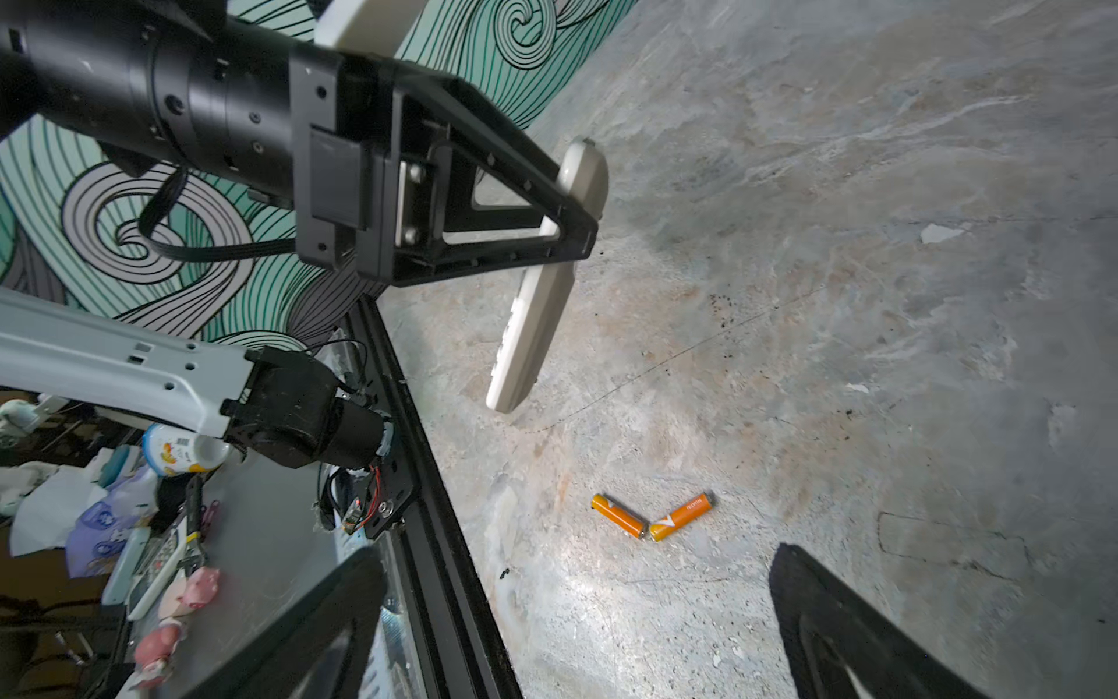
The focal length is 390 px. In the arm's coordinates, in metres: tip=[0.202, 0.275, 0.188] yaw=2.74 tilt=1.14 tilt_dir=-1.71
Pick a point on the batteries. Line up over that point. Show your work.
Batteries: at (618, 516)
Spot straight below the gripper: (728, 605)
Error right in the picture ~ -0.060 m
Error up in the picture ~ 0.050 m
Picture right, in the arm's axes = (cos(yaw), sin(yaw)) = (cos(2.74), sin(2.74)) = (-0.920, 0.391)
Picture up, in the arm's axes = (-sin(yaw), cos(yaw)) = (-0.391, -0.920)
Move = error right * picture right + error up * picture up = -0.060 * (-0.920, 0.391) + 0.050 * (-0.391, -0.920) = (0.036, -0.069) m
Goal = tip + move = (0.202, 0.275) + (0.036, -0.069) = (0.238, 0.206) m
Length of the move = sqrt(0.036**2 + (-0.069)**2) = 0.078 m
Lined up before the move (within 0.02 m)? 0.078 >= 0.02, so no
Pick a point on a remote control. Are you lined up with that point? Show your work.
Remote control: at (531, 327)
Spot straight below the gripper: (728, 605)
Error right in the picture ~ -0.034 m
Error up in the picture ~ 0.096 m
Picture right, in the arm's axes = (cos(yaw), sin(yaw)) = (cos(2.74), sin(2.74)) = (-0.920, 0.391)
Picture up, in the arm's axes = (-sin(yaw), cos(yaw)) = (-0.391, -0.920)
Move = error right * picture right + error up * picture up = -0.034 * (-0.920, 0.391) + 0.096 * (-0.391, -0.920) = (-0.006, -0.102) m
Goal = tip + move = (0.202, 0.275) + (-0.006, -0.102) = (0.196, 0.173) m
Length of the move = sqrt((-0.006)**2 + (-0.102)**2) = 0.102 m
Lined up (within 0.02 m)? 0.102 >= 0.02, so no
